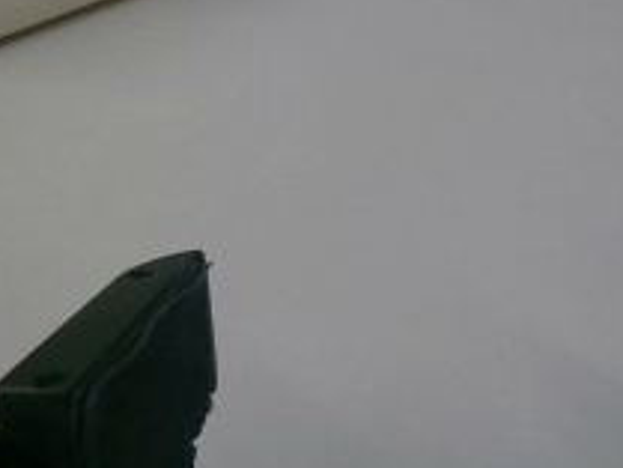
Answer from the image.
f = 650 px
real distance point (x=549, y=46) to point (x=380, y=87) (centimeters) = 9.0
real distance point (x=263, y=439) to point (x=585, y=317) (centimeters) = 9.2
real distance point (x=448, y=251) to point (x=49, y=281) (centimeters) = 12.4
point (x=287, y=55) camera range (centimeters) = 32.0
